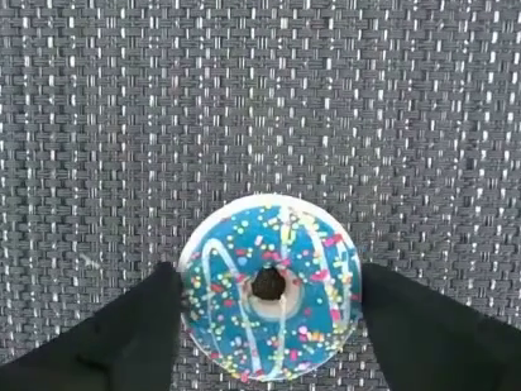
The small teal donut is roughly 4.3 cm across.
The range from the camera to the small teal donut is 10.2 cm.
